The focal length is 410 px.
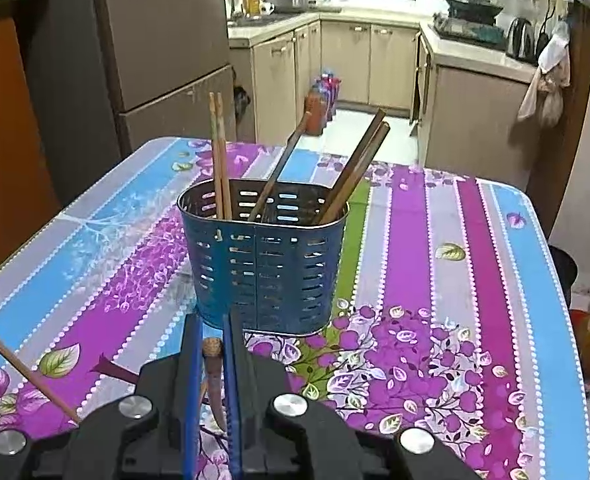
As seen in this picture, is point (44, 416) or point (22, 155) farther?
point (22, 155)

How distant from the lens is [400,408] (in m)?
0.354

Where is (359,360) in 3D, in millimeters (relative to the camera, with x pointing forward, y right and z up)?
(400, 69, -121)

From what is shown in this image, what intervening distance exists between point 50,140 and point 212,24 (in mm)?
636

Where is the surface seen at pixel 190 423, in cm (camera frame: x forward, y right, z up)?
(7.5, -2.0, -3.8)

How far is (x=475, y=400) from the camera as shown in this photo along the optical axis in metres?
0.356

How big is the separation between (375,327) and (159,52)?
3.002 ft

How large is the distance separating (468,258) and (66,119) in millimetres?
1051

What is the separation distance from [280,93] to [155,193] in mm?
1714

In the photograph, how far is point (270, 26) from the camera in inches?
80.05

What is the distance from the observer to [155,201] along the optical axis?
2.059 feet

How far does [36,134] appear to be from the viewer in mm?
917

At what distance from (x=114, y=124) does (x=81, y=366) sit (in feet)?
2.505

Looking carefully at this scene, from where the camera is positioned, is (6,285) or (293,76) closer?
(6,285)

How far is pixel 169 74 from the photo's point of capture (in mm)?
1033

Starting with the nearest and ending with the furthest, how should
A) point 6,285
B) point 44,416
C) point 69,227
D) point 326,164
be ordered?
point 44,416 < point 6,285 < point 69,227 < point 326,164

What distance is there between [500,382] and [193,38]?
1159 millimetres

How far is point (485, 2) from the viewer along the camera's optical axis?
1770mm

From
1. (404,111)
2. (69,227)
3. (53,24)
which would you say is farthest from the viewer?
(404,111)

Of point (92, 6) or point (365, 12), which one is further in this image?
point (365, 12)

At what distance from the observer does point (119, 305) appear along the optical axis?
441 mm

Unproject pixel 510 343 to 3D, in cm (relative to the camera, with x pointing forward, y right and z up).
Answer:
(41.3, 25.5, -11.7)

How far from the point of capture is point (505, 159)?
1.630 m
